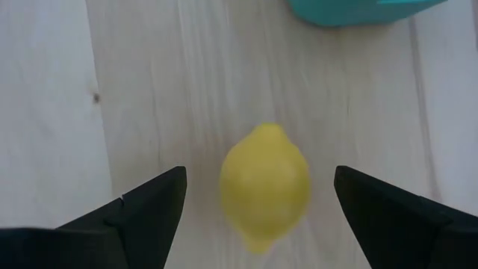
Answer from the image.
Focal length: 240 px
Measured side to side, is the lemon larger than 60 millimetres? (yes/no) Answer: No
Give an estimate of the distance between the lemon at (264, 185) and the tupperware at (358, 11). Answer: About 96 millimetres
